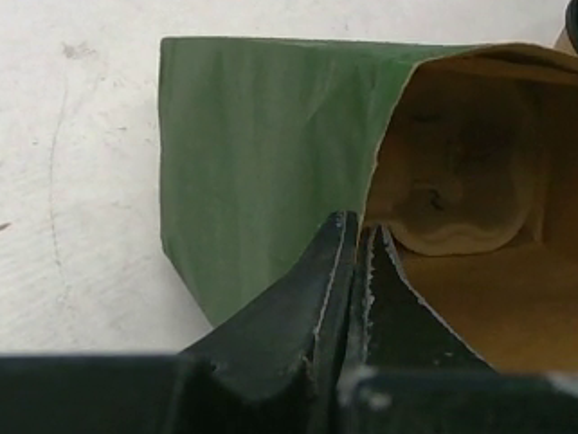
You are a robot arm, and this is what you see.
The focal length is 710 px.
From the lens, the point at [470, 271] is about 35.0 centimetres away.
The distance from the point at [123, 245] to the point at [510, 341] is 22.6 centimetres.
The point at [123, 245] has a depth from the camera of 41.0 centimetres.
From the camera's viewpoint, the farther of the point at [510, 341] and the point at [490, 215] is the point at [490, 215].
